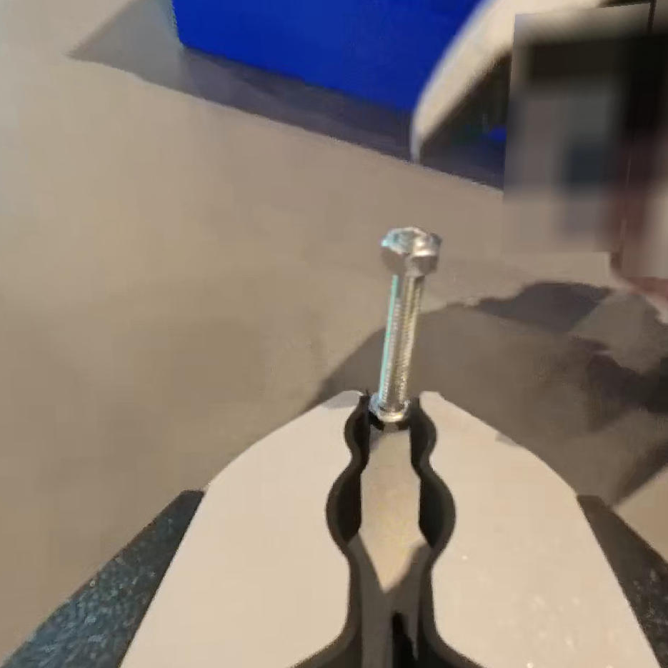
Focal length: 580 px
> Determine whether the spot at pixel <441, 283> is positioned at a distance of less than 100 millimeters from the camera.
Nope.
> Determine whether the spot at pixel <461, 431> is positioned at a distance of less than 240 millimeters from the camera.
Yep.
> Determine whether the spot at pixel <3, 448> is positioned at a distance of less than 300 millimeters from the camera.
Yep.
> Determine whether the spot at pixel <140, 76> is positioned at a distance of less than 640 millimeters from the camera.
Yep.
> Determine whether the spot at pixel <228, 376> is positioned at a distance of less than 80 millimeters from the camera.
Nope.
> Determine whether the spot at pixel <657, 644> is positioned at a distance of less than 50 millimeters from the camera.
Nope.
